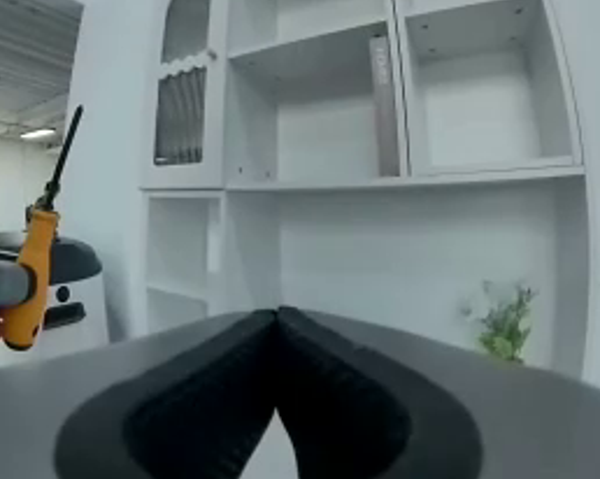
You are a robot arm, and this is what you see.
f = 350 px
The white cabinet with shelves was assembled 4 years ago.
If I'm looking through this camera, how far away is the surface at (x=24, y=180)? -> 5267 millimeters
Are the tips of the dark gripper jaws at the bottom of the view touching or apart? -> Touching
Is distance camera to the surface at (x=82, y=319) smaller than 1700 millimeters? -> yes
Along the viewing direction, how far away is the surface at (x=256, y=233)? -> 875 millimeters
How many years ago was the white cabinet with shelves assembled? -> It was assembled 4 years ago.
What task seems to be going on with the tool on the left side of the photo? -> A screwdriver seems to be being held up by another gripper or arm.
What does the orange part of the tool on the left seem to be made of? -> It seems to be made of plastic.
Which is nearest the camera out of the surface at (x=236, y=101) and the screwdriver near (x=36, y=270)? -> the screwdriver near (x=36, y=270)
